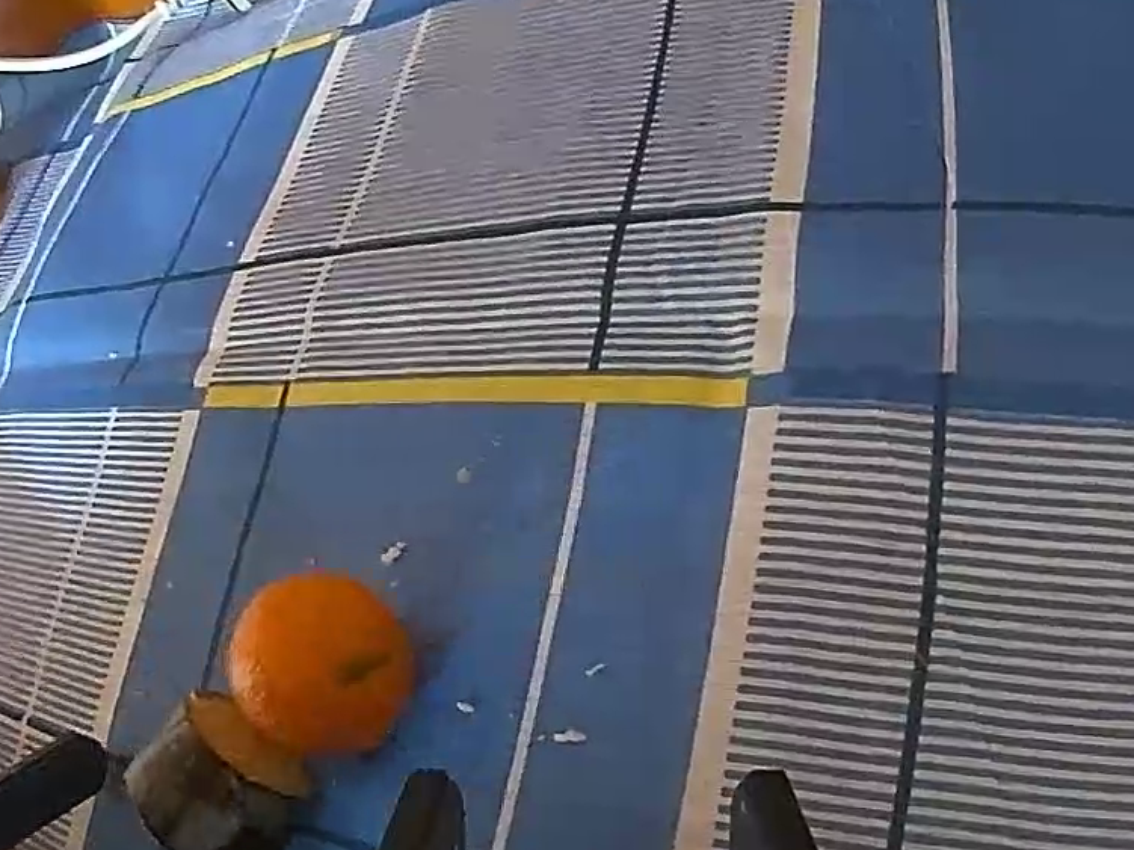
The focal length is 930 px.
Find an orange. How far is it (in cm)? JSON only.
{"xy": [316, 648], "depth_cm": 17.7}
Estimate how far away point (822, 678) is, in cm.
16.4
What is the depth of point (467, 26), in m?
0.270
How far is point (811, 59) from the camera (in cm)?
21.0
